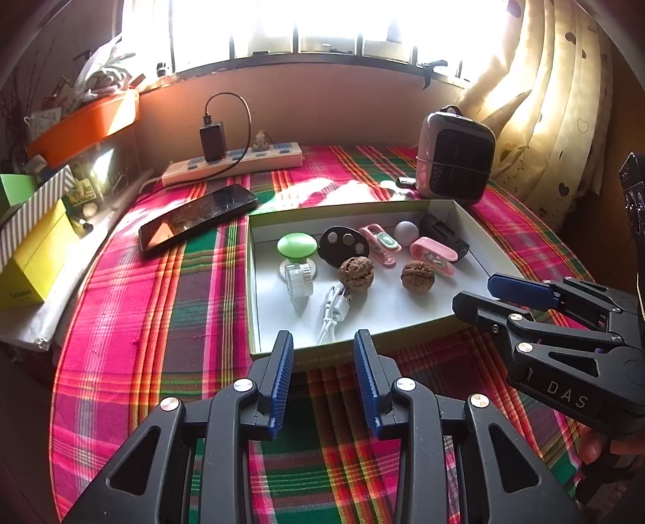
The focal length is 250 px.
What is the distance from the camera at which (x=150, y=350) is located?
0.162 meters

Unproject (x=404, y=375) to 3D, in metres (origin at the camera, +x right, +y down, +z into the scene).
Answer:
(0.058, 0.071, 0.158)

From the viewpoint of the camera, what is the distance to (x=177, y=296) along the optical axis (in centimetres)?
20.2

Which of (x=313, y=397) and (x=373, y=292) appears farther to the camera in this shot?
(x=373, y=292)

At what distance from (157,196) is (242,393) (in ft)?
1.355

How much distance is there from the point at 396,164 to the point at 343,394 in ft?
1.409

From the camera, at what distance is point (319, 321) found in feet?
0.616

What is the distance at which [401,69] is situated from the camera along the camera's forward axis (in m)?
0.401

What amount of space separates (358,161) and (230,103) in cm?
31.1

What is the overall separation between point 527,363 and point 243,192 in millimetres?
339

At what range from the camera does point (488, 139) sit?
0.810 feet

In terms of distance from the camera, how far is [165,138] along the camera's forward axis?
42.5 centimetres

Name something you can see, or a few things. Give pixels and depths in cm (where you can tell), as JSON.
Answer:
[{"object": "curtain", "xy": [556, 100]}, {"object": "black oval disc", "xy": [342, 244], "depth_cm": 22.1}, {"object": "white USB cable", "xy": [334, 310]}, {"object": "black phone", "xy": [197, 219], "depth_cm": 26.6}, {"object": "orange tray", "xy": [88, 121]}, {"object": "power strip", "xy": [275, 159], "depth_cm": 38.0}]

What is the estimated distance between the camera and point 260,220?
0.232 meters

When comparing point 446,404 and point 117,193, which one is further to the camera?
point 117,193

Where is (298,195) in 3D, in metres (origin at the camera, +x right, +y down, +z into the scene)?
(-0.033, -0.105, 0.320)

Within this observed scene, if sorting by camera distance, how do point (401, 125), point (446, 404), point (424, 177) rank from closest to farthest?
point (446, 404)
point (424, 177)
point (401, 125)

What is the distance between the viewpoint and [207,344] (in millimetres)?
171
